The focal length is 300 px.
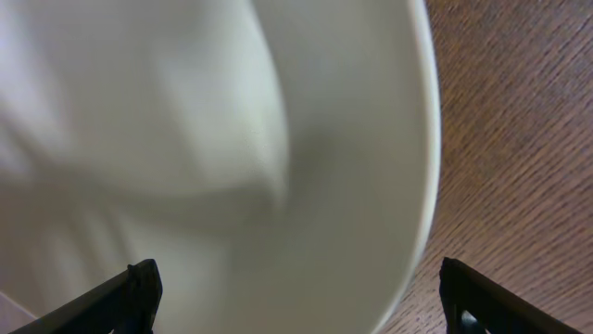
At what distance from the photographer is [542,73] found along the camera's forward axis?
0.271 ft

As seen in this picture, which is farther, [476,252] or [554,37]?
[476,252]

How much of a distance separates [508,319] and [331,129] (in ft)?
0.23

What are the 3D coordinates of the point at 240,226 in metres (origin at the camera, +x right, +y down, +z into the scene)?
(-0.025, 0.028, 0.140)

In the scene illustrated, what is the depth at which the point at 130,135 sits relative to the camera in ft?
0.46

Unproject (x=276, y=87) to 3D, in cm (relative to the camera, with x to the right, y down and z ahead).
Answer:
(-0.6, -2.8, 10.7)

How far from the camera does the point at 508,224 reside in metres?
0.10

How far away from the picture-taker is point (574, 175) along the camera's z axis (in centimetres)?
9.2

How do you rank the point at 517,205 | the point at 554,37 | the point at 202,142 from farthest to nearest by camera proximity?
1. the point at 202,142
2. the point at 517,205
3. the point at 554,37

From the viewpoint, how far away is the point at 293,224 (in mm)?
127

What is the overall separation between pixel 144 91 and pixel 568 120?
0.487 feet

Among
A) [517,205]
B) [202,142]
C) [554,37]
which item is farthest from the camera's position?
[202,142]

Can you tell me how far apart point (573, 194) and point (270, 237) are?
0.11m

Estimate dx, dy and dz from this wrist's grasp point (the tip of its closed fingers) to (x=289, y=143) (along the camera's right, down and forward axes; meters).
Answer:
(-0.001, -0.043, 0.020)

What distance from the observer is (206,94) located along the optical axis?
117mm

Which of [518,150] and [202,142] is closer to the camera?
[518,150]

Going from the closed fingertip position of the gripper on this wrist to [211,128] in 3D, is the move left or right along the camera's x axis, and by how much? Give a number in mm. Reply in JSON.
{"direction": "left", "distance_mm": 33}

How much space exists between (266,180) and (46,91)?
0.12 m

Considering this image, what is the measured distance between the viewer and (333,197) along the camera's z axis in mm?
112

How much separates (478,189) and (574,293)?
55 mm

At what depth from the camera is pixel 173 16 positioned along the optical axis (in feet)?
0.35

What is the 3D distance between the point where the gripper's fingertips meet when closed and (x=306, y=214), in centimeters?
3.2

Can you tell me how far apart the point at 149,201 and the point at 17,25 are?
94 mm

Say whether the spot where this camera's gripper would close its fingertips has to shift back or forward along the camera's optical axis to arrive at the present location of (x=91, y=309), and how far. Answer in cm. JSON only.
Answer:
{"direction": "back", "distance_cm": 2.8}

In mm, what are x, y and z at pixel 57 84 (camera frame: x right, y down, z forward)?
(-109, -37, 138)

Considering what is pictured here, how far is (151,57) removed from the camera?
0.12 metres
